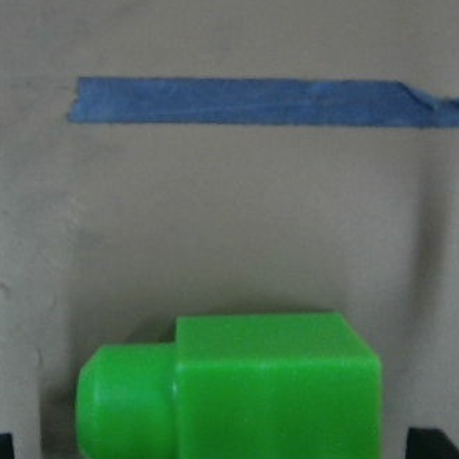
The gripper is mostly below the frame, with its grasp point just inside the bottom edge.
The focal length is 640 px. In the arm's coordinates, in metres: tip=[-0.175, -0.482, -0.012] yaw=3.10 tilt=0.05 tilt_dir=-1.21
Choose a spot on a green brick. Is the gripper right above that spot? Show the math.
Green brick: at (246, 429)
Where the gripper would land: (206, 445)
Offset right in the picture ≈ 0.006 m
Offset up in the picture ≈ 0.020 m
Picture right, in the arm's axes = (cos(yaw), sin(yaw)) = (cos(3.10), sin(3.10)) = (-0.999, 0.042)
Picture up, in the arm's axes = (-sin(yaw), cos(yaw)) = (-0.042, -0.999)
Move = offset right × picture right + offset up × picture up = 0.006 × (-0.999, 0.042) + 0.020 × (-0.042, -0.999) = (-0.007, -0.020) m
Goal = tip + move = (-0.175, -0.482) + (-0.007, -0.020) = (-0.182, -0.502) m
Distance to move = √((-0.007)² + (-0.020)²) = 0.021 m
Lined up (within 0.02 m)? 0.021 ≥ 0.02, so no
